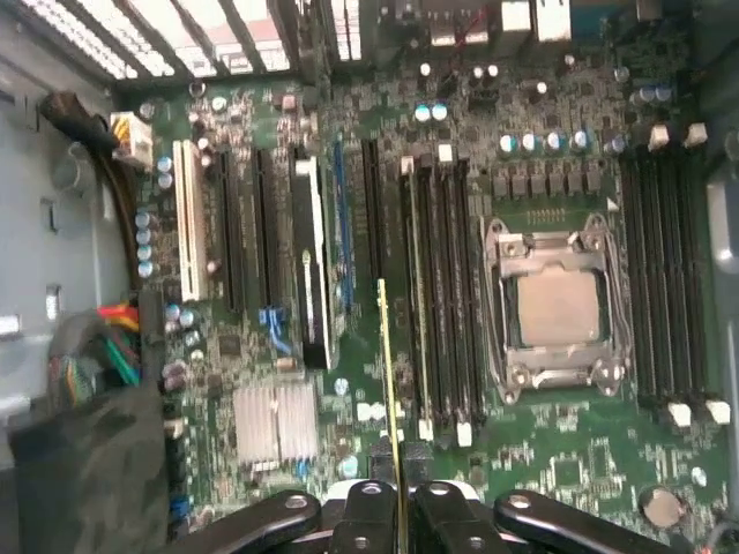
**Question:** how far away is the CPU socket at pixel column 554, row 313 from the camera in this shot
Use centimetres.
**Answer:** Maybe 24.9 cm.

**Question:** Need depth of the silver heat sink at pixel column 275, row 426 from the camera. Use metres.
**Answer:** I'd say 0.248 m.

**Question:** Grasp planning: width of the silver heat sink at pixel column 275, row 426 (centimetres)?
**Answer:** About 4.4 cm, judging by the image.

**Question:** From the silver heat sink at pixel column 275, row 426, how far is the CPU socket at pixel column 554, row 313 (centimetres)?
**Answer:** approx 16.4 cm

